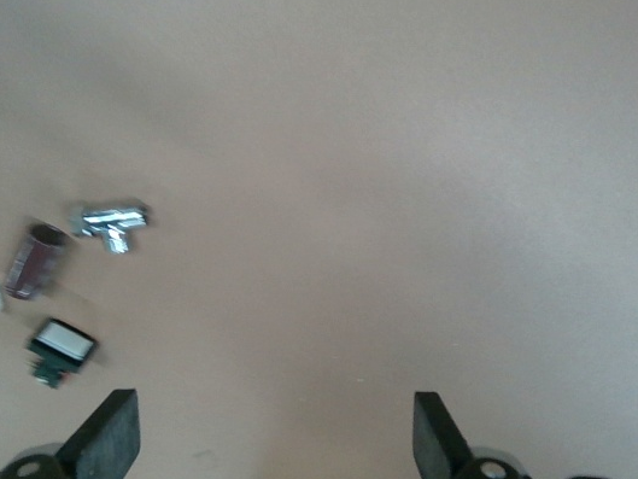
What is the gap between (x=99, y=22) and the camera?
0.336 m

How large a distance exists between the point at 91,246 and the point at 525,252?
37.6 centimetres

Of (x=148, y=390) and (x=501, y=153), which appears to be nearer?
(x=501, y=153)

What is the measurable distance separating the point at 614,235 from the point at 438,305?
0.527ft

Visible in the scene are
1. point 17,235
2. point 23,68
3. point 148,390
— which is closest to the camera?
point 23,68

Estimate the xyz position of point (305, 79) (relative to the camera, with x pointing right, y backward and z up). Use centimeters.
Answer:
(-1.0, -35.4, 12.2)

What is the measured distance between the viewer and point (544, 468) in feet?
1.633

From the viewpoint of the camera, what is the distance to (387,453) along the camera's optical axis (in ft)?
1.590

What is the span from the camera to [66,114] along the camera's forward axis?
357mm

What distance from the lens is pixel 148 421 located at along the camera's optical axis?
1.516ft

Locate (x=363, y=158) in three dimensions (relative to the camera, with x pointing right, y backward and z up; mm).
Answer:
(35, -377, 65)

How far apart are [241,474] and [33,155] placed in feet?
1.218

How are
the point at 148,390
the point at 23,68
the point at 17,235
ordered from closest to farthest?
the point at 23,68 → the point at 17,235 → the point at 148,390

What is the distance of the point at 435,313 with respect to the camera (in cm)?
42.8

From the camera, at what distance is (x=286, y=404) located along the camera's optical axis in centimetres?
46.0

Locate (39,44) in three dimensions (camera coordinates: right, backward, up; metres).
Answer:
(-0.209, -0.339, 0.146)

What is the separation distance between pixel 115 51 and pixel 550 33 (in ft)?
1.063

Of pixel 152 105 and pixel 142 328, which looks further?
pixel 142 328

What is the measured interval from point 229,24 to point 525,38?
219 mm

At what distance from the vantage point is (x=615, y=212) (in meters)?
0.400

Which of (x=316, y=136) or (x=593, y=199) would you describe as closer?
(x=316, y=136)

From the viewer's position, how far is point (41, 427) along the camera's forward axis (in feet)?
1.514

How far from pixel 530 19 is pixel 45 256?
417 millimetres
